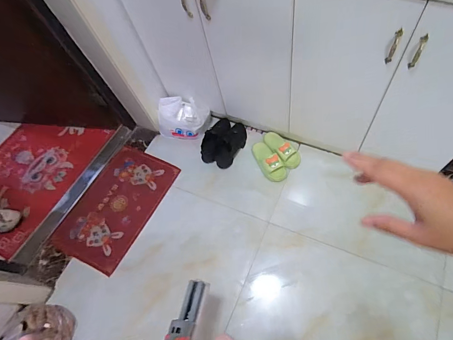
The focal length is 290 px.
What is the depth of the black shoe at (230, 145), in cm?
162.8
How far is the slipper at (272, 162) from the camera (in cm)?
156.5
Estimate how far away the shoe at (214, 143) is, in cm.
163.0
